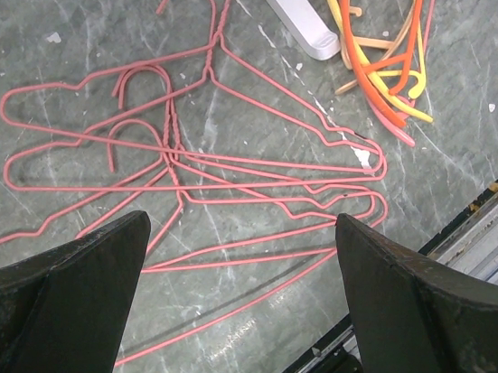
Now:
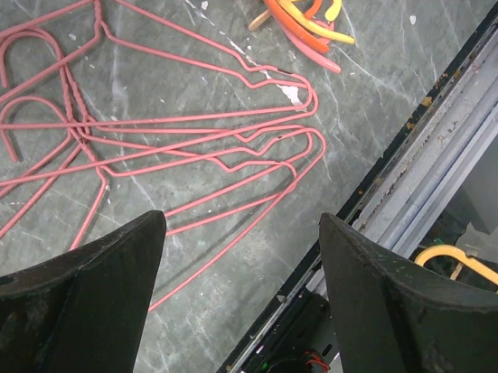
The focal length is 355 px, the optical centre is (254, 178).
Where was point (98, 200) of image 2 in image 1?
[172, 220]
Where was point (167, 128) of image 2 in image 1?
[244, 168]
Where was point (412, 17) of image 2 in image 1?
[491, 105]
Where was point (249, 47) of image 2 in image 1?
[332, 109]
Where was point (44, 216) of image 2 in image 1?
hidden
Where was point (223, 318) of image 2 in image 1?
[257, 357]
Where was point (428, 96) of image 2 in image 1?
[497, 182]
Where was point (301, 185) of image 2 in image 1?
hidden
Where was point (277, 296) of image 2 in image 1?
[312, 348]
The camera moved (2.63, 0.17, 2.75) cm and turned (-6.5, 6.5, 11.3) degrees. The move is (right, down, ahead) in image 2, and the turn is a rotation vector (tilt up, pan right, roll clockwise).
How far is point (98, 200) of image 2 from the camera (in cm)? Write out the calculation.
In image 1: (172, 220)
Lens distortion: small
With the camera's turn undone = (172, 220) rotated by (6.5, -6.5, -11.3) degrees = (136, 200)
Shift in x = 136 - 98 = 38 px
Pixels from centre = 136 - 254 = -118 px
Depth = (focal length · move right - pixels from centre · move ahead) / shift = (355 · 2.63 - (-118) · 2.75) / 38 = (933.65 - (-324.5)) / 38 = 1258.15 / 38 = 33.1 cm
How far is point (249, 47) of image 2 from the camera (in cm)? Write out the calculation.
In image 1: (332, 109)
Lens distortion: small
With the camera's turn undone = (332, 109) rotated by (6.5, -6.5, -11.3) degrees = (273, 57)
Shift in x = 273 - 249 = 24 px
Pixels from centre = 273 - 254 = 19 px
Depth = (focal length · move right - pixels from centre · move ahead) / shift = (355 · 2.63 - 19 · 2.75) / 24 = (933.65 - 52.25) / 24 = 881.4 / 24 = 36.7 cm
